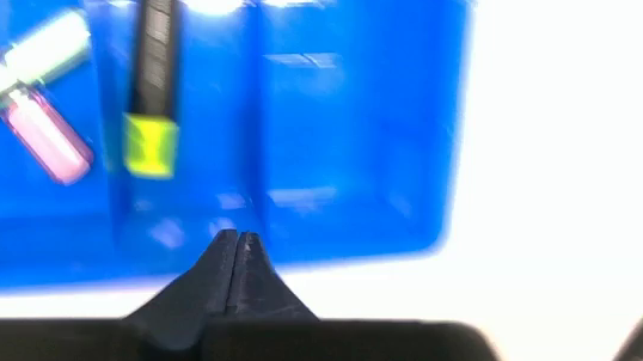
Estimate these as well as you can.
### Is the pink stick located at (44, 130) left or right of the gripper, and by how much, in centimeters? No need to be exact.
Left: 11 centimeters

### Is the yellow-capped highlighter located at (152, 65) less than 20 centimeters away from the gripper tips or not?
Yes

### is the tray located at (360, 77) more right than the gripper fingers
Yes

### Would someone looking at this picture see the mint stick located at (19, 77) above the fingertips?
Yes

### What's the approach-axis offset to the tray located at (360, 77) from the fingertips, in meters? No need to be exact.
0.16 meters

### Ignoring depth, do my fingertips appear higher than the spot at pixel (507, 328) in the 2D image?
Yes

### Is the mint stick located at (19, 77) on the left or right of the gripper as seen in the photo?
Left

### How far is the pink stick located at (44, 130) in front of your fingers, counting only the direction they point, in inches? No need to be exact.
4 inches

